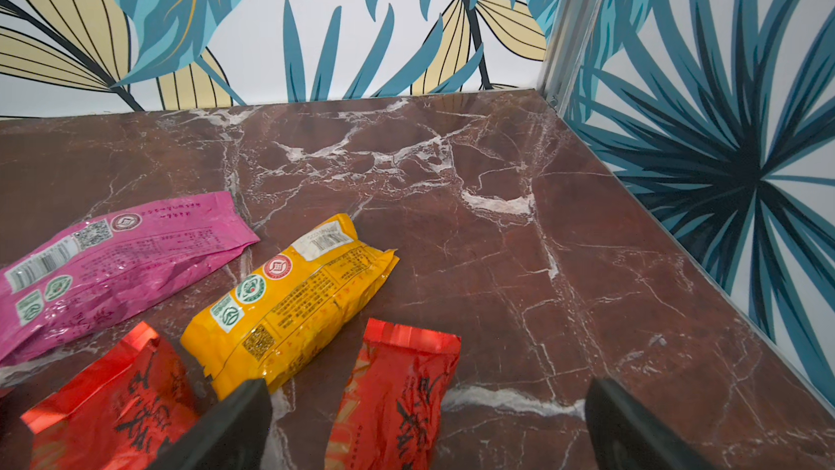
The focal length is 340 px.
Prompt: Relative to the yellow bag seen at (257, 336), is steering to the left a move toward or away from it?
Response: toward

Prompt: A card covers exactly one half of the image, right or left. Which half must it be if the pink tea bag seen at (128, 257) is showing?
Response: right

